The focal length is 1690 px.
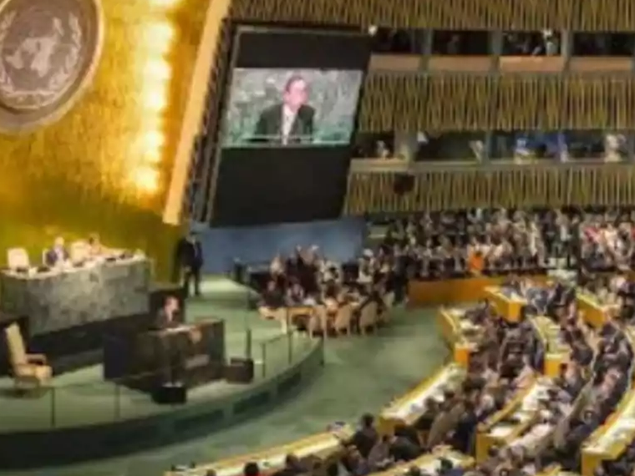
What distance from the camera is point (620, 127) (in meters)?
34.8

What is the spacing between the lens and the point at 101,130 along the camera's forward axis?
29.0 metres

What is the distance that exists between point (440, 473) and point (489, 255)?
1487 centimetres

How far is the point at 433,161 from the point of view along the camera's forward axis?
113ft

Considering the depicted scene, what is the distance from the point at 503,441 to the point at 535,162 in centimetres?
1478

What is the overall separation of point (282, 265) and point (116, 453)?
9.35 metres

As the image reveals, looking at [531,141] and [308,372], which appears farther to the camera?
[531,141]

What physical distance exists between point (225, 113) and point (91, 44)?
251cm

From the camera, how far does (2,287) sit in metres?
24.5

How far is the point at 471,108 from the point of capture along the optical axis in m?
33.8

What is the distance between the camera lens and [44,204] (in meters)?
28.6

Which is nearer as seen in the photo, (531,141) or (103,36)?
(103,36)

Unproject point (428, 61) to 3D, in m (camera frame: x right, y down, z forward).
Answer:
(2.19, -3.49, 33.47)

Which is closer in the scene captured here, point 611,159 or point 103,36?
point 103,36

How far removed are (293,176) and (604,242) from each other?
7.40 meters

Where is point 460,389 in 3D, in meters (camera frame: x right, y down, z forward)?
(1.97, 2.09, 23.23)

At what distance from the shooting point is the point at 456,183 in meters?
34.5

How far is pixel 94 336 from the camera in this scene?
2554cm

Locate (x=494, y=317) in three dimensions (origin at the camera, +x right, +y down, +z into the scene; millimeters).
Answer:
(2973, 1344, 28447)

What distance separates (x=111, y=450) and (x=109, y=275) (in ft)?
13.7

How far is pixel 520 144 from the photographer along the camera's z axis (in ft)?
115
